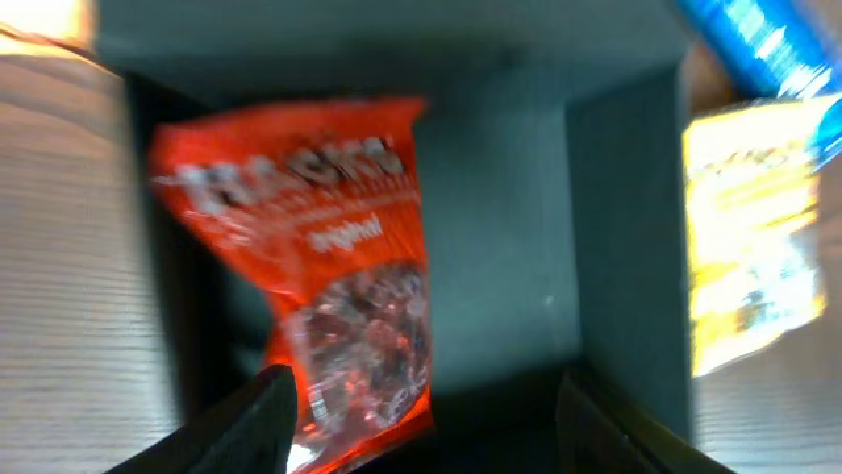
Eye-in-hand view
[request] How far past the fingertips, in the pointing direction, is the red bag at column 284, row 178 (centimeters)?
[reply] 7.4 cm
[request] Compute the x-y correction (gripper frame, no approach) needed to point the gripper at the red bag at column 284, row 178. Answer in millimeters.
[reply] left by 49 mm, up by 24 mm
